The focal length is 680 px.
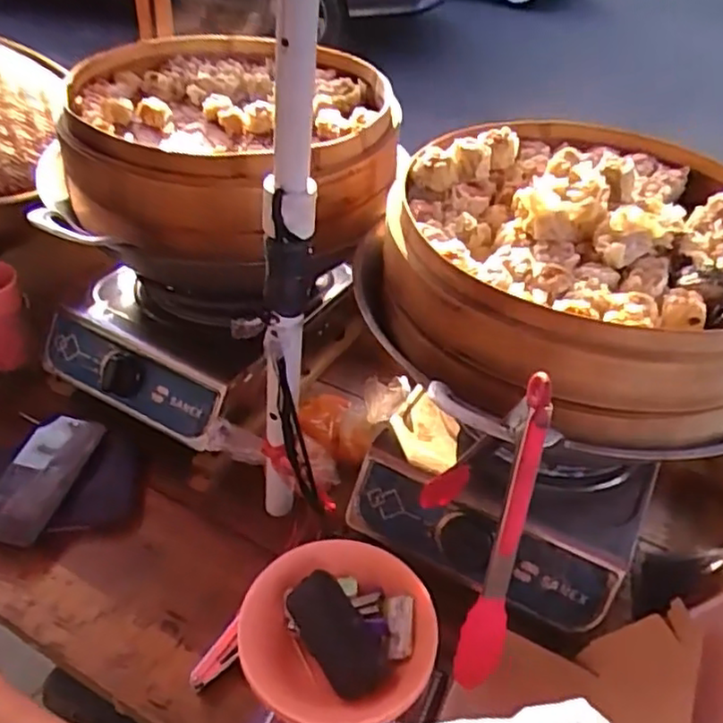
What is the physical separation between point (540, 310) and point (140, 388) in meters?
0.501

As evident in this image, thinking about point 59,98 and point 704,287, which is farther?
point 59,98

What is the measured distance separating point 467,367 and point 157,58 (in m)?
0.631

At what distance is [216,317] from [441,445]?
0.327m

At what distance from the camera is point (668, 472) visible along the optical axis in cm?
83.5

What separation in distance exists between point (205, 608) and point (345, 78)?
0.661 metres

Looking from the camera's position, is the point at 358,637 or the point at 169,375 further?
the point at 169,375

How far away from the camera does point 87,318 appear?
85.5cm

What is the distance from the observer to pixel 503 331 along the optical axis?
52.5 cm

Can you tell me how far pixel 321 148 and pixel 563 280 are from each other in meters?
0.287

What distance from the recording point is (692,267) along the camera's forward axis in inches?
23.55

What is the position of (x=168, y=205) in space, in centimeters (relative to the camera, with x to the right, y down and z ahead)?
(-19.2, -15.5, 67.6)

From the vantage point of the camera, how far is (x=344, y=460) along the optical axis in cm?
82.3

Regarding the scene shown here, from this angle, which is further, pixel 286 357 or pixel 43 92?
pixel 43 92

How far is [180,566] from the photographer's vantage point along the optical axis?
29.15 inches

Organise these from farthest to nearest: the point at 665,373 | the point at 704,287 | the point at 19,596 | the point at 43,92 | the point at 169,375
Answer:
the point at 43,92, the point at 169,375, the point at 19,596, the point at 704,287, the point at 665,373

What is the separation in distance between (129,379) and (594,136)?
0.612 metres

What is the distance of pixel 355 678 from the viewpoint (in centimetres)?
59.8

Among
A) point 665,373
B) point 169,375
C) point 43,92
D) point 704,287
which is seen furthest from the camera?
point 43,92

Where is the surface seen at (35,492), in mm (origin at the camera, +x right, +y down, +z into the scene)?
(-365, 147, 761)

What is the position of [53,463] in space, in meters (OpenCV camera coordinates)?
(-0.353, 0.117, 0.778)

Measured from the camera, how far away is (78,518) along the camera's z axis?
2.455ft

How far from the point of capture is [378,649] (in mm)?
603
